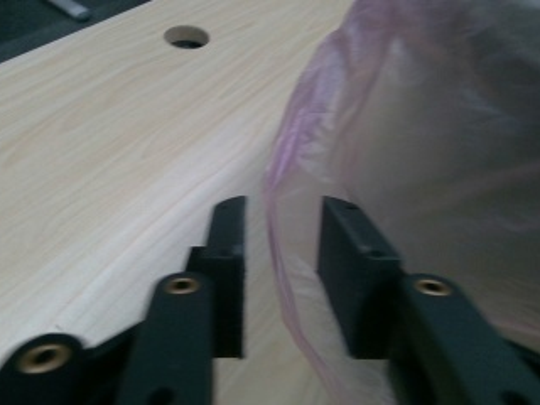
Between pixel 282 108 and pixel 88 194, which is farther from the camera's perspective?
pixel 282 108

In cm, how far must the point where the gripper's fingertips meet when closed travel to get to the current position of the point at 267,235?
14.6

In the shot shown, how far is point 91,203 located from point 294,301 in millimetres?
155

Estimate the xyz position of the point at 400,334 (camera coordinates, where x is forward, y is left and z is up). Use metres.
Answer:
(0.073, -0.026, -0.026)

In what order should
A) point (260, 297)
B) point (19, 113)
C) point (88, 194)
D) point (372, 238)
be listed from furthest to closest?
point (19, 113)
point (88, 194)
point (260, 297)
point (372, 238)

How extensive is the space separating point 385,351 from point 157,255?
18.4cm

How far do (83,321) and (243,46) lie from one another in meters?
0.324

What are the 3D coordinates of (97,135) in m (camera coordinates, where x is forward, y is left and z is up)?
(0.291, 0.141, 0.054)

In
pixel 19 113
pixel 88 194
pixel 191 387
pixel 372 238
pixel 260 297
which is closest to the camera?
pixel 191 387

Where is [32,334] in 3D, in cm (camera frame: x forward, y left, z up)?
(19.5, 13.1, -7.3)

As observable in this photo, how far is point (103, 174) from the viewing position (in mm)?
268

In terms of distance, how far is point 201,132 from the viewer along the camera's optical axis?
0.312 meters

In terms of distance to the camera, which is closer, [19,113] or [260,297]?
[260,297]

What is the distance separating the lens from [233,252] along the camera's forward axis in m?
0.078

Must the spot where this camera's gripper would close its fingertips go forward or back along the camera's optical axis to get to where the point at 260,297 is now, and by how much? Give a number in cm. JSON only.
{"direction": "forward", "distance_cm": 11.8}

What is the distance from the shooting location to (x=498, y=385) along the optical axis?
4.9cm

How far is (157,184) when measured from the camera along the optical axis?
0.271 metres

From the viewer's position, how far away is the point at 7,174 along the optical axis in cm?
25.5

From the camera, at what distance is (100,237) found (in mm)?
237

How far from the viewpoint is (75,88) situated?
0.321m

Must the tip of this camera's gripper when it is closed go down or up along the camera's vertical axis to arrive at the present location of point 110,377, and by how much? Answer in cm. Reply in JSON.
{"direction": "down", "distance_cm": 2.3}

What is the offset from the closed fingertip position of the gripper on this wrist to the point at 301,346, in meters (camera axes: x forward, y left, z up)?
(0.098, -0.014, -0.075)

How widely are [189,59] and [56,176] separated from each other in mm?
186

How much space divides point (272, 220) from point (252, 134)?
0.094 meters

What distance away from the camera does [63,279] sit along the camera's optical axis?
0.709 ft

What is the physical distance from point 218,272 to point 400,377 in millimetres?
41
